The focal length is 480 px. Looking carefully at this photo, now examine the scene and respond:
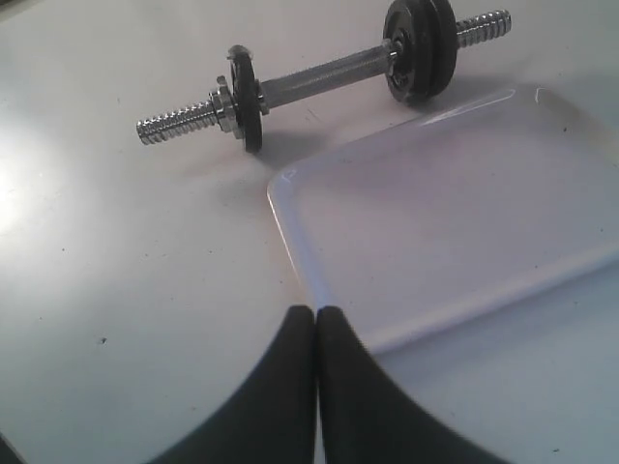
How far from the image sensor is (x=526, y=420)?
24.2cm

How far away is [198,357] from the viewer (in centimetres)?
31.1

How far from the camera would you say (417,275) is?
318mm

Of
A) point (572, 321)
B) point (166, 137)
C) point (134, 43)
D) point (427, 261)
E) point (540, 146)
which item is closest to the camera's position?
point (572, 321)

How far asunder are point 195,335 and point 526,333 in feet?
0.680

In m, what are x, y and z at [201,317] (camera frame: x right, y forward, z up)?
(-0.074, 0.334, -0.075)

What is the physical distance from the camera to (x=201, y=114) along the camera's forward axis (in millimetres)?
444

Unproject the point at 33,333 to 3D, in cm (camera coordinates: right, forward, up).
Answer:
(-20.6, 36.1, -9.2)

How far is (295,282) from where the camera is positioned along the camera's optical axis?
33.6 cm

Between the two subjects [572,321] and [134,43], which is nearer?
[572,321]

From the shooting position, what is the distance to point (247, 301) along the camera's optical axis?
33.4 centimetres

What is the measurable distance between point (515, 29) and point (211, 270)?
41.9 cm

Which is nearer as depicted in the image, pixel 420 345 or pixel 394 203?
pixel 420 345

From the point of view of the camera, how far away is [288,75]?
1.458 feet

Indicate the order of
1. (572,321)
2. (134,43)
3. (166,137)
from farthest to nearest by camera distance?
(134,43) > (166,137) > (572,321)

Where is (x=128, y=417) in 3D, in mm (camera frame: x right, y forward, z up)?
(-109, 292, -126)

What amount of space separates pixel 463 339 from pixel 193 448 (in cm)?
24.2

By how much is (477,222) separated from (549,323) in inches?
3.42

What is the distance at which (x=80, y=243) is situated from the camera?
1.383 ft

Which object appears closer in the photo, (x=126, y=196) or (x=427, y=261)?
(x=427, y=261)

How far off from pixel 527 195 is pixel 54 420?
352mm

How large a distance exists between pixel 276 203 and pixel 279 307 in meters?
0.104

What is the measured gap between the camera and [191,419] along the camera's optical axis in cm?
28.3
